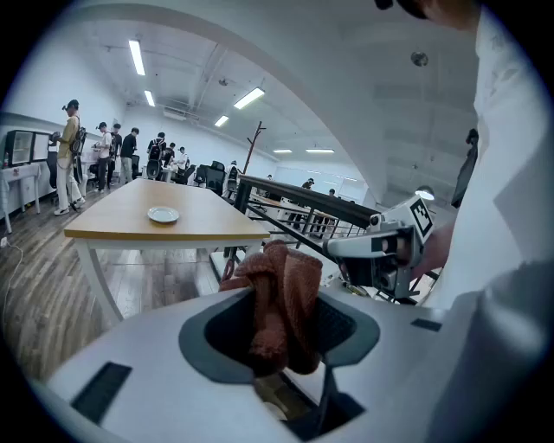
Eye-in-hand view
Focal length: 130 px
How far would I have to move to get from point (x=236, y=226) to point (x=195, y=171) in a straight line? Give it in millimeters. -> approximately 5634 millimeters
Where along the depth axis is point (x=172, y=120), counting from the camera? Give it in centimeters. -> approximately 336.8 centimeters
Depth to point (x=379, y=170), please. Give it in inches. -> approximately 99.6 inches
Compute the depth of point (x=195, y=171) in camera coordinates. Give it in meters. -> approximately 4.711 meters
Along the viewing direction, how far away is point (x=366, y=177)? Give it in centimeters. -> approximately 305.6 centimeters
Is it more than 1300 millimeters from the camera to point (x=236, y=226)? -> nope
